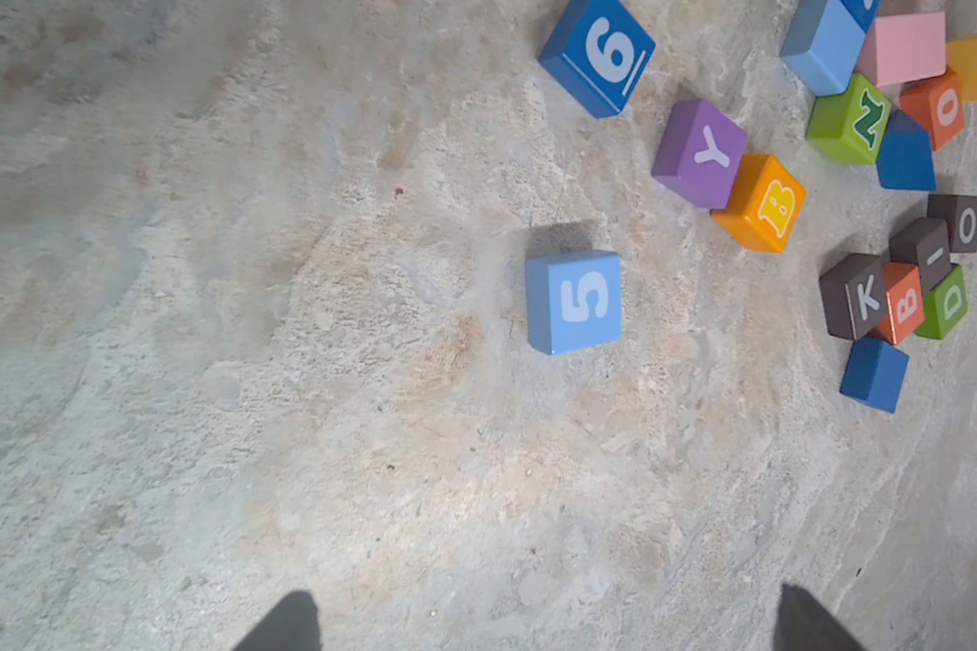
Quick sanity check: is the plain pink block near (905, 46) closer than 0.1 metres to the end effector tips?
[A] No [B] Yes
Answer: [A] No
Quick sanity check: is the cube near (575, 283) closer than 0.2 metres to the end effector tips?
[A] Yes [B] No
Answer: [A] Yes
